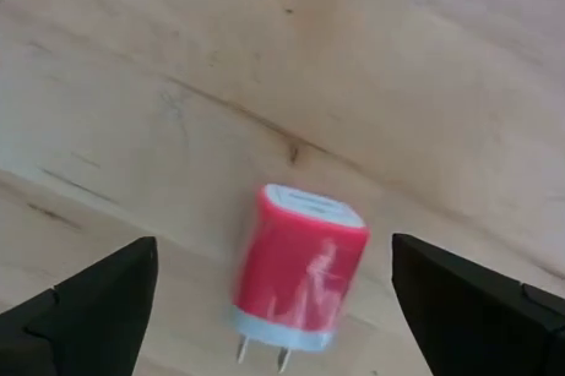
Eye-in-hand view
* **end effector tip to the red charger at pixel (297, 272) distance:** 0.8 centimeters
